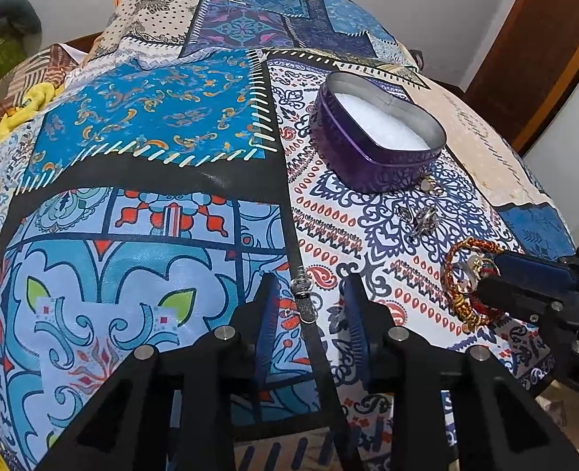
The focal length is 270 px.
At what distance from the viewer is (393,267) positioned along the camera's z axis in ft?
0.432

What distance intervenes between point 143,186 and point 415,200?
168 millimetres

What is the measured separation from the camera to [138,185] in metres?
0.127

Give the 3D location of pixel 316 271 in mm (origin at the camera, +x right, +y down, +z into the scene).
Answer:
(14, 18, 138)

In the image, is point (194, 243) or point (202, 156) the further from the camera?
point (202, 156)

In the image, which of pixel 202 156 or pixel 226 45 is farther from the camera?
pixel 226 45

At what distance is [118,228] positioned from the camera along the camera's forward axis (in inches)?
4.33

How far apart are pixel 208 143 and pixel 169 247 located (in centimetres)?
8.4

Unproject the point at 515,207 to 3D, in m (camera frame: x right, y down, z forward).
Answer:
(0.207, -0.022, 0.187)

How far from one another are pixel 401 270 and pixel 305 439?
93 millimetres

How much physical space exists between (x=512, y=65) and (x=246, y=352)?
2171mm

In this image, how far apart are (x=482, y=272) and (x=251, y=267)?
5.24 inches

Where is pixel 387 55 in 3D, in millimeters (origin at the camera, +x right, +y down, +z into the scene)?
(223, -418, 506)

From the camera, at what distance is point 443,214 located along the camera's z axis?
0.162 metres

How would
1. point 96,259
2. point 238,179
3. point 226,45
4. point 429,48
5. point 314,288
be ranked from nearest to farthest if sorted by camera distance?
1. point 96,259
2. point 314,288
3. point 238,179
4. point 226,45
5. point 429,48

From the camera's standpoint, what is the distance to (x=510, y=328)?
11.1cm

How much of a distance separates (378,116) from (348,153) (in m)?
0.063

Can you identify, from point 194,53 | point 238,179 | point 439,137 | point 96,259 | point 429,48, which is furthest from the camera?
point 429,48

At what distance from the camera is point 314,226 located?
5.97 inches

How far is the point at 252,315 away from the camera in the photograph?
93 millimetres

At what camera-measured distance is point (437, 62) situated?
1492 millimetres

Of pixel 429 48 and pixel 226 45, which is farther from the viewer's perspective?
pixel 429 48

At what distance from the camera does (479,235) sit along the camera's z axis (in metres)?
0.152
